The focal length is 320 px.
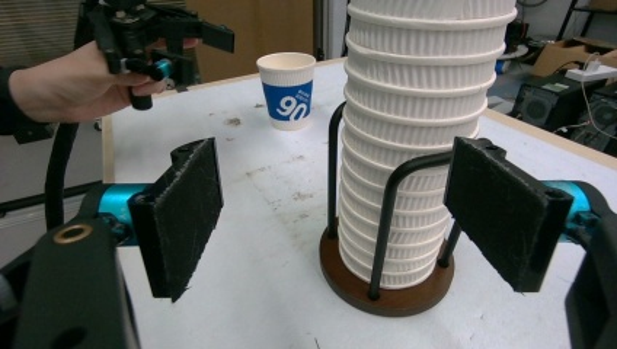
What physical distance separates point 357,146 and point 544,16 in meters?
3.72

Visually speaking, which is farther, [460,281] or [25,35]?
[25,35]

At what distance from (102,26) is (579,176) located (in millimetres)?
510

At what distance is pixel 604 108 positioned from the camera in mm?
1341

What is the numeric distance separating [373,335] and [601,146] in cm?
170.2

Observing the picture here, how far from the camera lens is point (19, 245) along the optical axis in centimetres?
119.3

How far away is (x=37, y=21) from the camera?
2016mm

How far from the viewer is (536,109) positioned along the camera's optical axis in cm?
140.0

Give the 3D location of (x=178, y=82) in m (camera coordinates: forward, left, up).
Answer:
(0.278, 0.114, 0.081)

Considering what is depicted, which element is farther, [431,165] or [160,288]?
[431,165]

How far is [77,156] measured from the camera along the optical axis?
1.64 m

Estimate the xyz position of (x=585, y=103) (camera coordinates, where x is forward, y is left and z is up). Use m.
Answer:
(1.392, -1.230, 0.311)

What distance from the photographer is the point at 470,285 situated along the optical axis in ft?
0.79

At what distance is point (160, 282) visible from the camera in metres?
0.07

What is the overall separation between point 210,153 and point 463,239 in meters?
0.25

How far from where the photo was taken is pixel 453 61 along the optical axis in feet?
0.44
